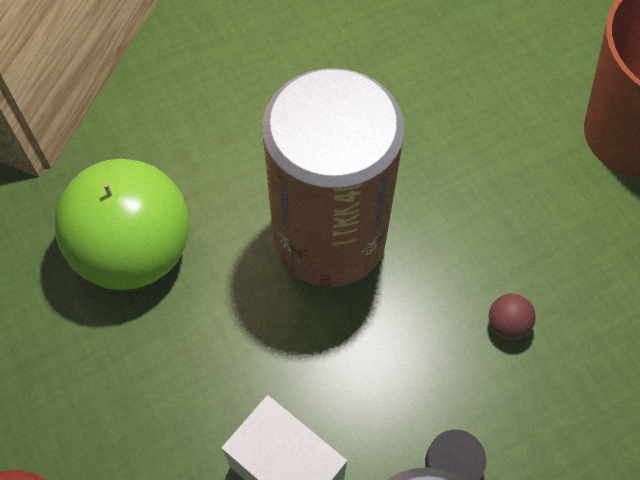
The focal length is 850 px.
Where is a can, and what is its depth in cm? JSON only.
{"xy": [331, 173], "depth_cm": 37.8}
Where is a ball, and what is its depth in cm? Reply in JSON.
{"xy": [512, 316], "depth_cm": 45.3}
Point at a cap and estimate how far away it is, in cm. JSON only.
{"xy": [457, 454], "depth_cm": 43.1}
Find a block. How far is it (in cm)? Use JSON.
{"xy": [280, 448], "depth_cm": 40.1}
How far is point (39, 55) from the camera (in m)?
0.465
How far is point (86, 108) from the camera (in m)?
0.537
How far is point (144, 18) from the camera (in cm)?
57.0
